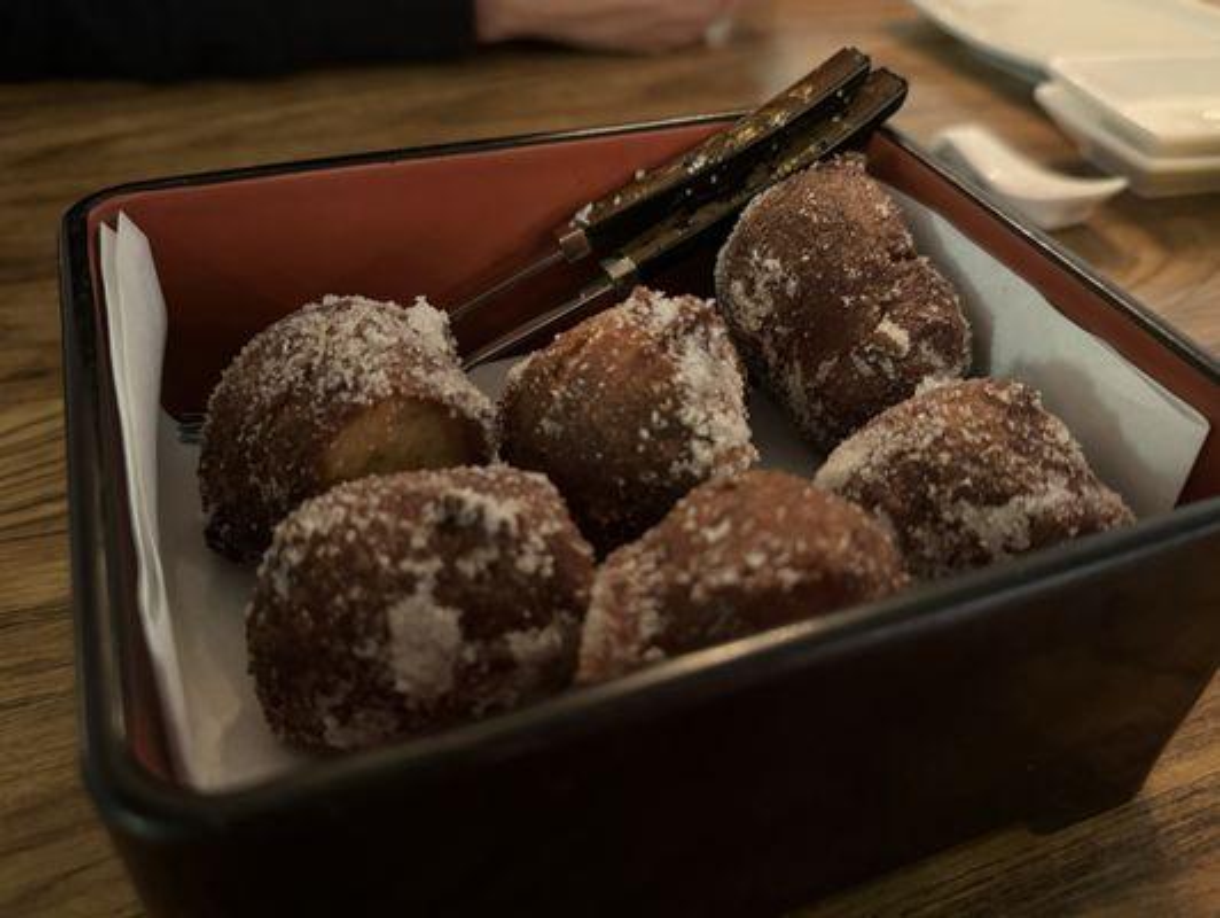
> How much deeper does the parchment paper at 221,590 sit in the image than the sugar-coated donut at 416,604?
5.5 centimeters.
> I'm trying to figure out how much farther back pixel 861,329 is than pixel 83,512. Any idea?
7.4 centimeters.
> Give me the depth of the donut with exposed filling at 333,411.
28.5 centimeters.
